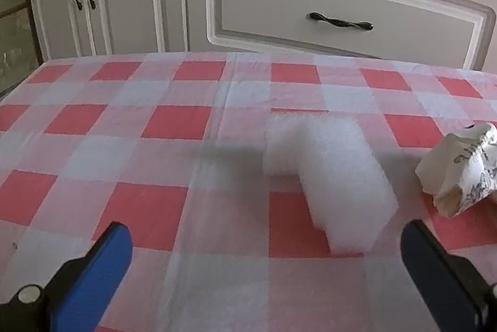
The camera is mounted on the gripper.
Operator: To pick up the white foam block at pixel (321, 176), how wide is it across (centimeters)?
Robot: ~4.9 cm
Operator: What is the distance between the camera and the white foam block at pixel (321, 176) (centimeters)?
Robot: ~17.4 cm
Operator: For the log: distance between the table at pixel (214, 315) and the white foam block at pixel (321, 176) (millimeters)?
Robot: ~94 mm
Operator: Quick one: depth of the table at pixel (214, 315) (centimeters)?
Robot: ~15.0 cm
